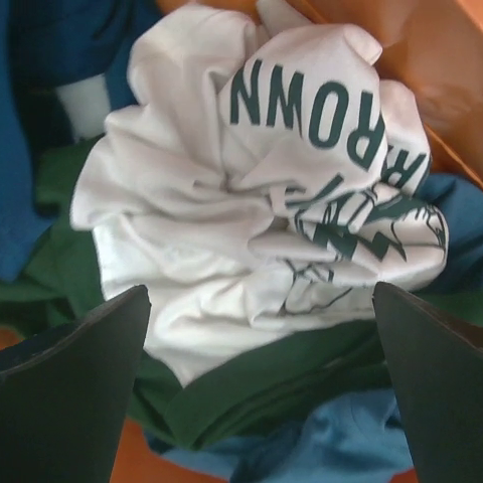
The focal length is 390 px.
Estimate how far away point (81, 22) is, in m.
0.188
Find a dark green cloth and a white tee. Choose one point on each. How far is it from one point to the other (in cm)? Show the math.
Dark green cloth: at (273, 384), depth: about 21.2 cm
White tee: at (246, 193), depth: about 18.6 cm
Gap in the image plane: about 10.1 cm
Depth gap = 21.2 - 18.6 = 2.6 cm
Straight-line distance = sqrt(gap in the image plane^2 + depth gap^2) = sqrt(10.1^2 + 2.6^2) = 10.4 cm
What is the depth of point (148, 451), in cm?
23.2
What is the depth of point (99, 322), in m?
0.106
